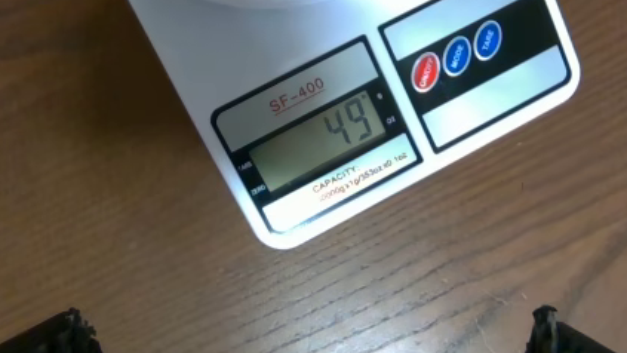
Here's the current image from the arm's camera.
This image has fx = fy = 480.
Operator: What's the span of the display along its longest direction? Reply in plain English.
Robot: I'd guess 51 mm.
Operator: What's the display's width? Reply in plain English.
Robot: Maybe 18 mm.
Operator: What is the direct line distance between the scale at (346, 88) and the display at (346, 126)? Reply in plain English.
Robot: Looks like 15 mm.
